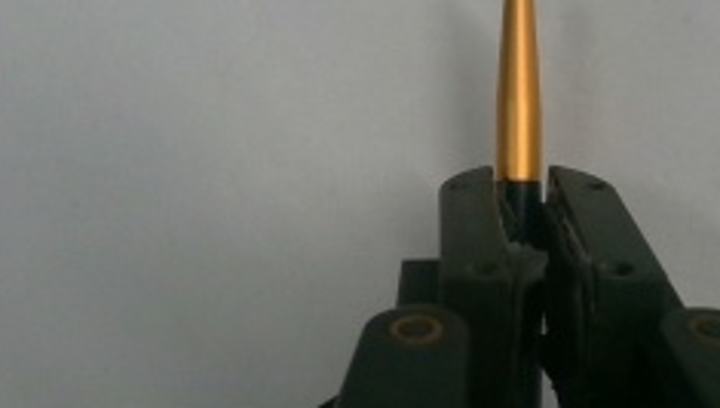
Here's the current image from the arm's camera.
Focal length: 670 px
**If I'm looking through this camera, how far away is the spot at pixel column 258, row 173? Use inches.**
5.1 inches

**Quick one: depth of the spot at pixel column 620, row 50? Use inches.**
4.9 inches

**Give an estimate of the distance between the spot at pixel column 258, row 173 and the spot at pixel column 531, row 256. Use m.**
0.060 metres

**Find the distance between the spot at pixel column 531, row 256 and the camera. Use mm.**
89 millimetres

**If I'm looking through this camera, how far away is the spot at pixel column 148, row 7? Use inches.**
5.5 inches

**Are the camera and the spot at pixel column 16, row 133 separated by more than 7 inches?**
No

